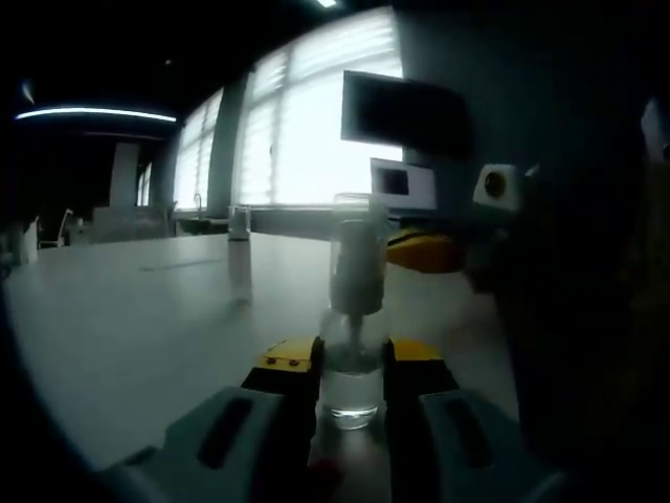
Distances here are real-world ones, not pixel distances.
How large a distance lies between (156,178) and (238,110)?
3.442 metres

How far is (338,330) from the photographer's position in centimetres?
9.1

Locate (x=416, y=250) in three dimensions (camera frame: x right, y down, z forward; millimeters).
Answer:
(55, 5, 156)

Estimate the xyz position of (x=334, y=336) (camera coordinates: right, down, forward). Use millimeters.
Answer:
(-3, 41, 93)

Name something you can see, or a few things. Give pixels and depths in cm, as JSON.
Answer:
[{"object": "pump bottle", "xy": [352, 363], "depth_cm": 8.9}]

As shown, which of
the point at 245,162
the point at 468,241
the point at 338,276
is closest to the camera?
the point at 338,276

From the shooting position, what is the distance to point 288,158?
168.9 cm

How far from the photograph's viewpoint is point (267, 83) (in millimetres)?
1818

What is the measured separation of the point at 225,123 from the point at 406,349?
3030 millimetres

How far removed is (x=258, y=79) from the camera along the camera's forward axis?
191.2 cm

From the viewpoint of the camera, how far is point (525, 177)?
152 millimetres

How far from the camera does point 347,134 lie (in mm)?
845

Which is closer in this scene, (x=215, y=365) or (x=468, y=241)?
(x=215, y=365)

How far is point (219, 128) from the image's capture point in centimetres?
231.8

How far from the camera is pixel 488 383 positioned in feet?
0.371

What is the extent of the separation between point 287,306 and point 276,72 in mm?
2436

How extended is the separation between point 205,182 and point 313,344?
3.195m

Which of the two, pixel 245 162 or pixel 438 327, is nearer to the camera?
pixel 438 327
